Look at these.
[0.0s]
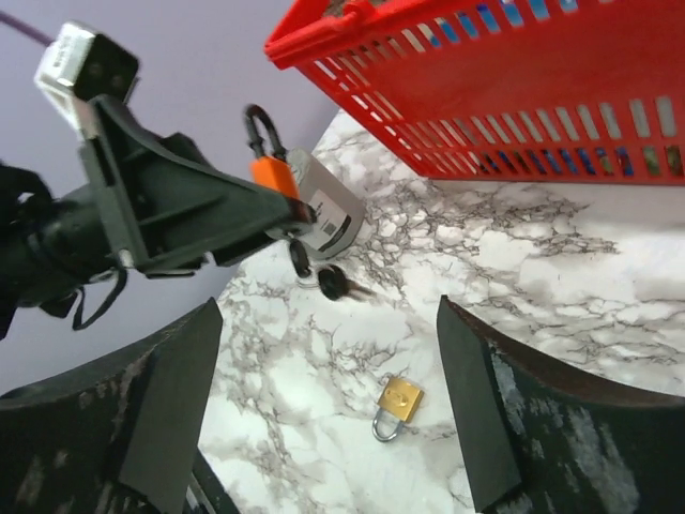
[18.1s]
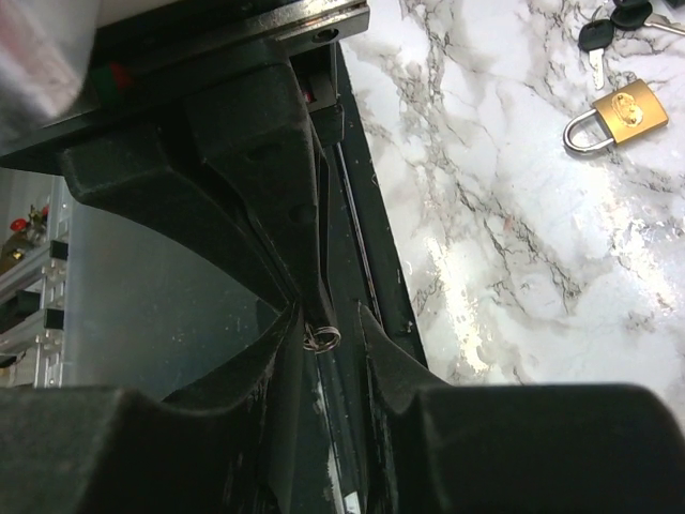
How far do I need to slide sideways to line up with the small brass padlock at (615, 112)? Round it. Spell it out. Right nineteen centimetres
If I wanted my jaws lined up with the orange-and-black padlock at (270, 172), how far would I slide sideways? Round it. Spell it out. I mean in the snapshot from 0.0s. Left three centimetres
